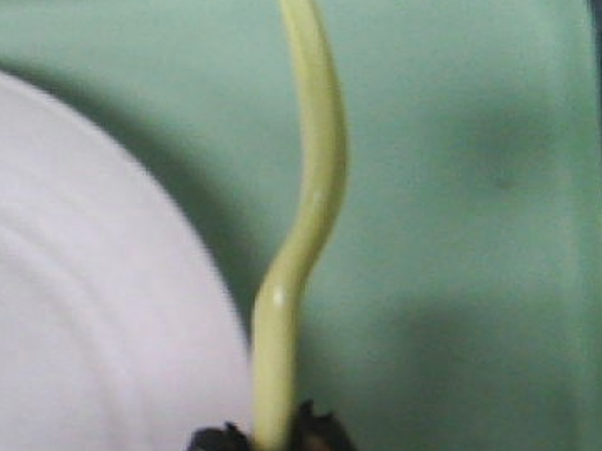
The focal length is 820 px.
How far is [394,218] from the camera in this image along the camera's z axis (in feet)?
0.689

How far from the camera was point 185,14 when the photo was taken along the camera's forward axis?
225 mm

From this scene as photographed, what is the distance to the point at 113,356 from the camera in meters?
0.202

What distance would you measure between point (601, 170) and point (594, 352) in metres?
0.043

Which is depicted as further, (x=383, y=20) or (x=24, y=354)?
(x=383, y=20)

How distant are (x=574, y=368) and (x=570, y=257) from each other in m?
0.027

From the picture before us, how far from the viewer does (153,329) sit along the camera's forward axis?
0.195m

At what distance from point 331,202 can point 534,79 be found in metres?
0.112

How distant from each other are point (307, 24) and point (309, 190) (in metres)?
0.028

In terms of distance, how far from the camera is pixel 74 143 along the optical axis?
189 millimetres

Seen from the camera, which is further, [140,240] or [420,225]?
[420,225]

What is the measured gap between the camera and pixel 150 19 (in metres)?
0.225

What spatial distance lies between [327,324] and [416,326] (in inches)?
0.85

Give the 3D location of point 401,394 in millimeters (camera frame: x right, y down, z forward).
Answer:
(24, 41, 199)

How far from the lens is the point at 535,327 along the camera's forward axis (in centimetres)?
20.2

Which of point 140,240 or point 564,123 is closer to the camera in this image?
point 140,240

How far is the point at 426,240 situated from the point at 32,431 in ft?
0.355

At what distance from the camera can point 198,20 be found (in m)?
0.225

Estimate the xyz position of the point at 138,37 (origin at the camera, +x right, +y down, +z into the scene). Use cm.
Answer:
(-4.4, -5.1, 22.4)

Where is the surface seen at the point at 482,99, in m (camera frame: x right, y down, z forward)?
(0.046, -0.032, 0.217)

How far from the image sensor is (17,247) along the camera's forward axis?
20.9 cm
